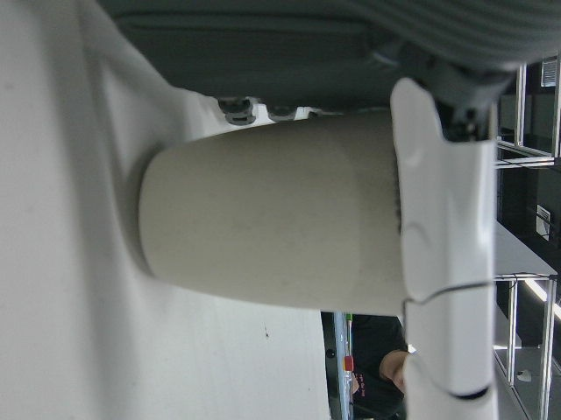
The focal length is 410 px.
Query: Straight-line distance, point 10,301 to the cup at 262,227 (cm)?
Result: 6.5
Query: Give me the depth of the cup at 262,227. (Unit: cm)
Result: 11.8
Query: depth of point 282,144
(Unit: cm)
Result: 12.1
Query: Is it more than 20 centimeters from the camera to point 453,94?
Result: Nope.
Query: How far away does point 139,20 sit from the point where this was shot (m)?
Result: 0.076
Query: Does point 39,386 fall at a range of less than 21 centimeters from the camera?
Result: Yep.
